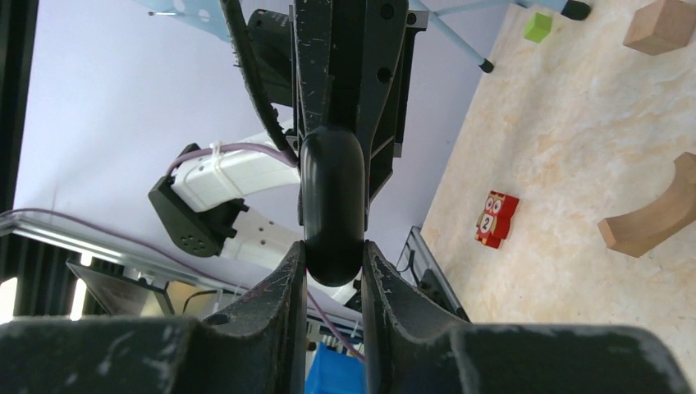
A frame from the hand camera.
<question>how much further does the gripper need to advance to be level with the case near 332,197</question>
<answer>approx. 0.6 cm</answer>
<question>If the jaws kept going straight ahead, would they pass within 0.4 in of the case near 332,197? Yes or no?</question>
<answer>no</answer>
